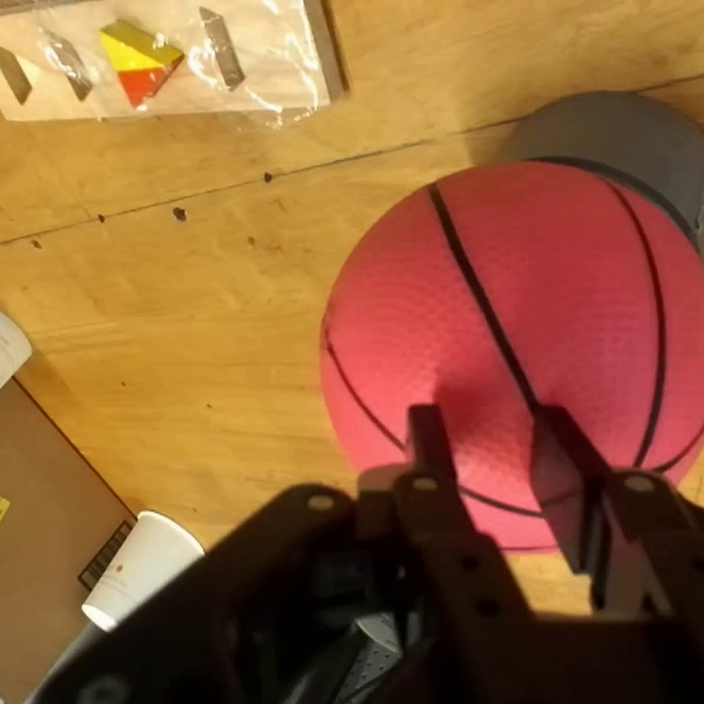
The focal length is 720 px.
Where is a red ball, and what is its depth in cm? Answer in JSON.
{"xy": [527, 257], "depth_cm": 16.6}
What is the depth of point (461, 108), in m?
0.284
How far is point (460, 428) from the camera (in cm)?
16.8
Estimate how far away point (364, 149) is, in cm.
31.9
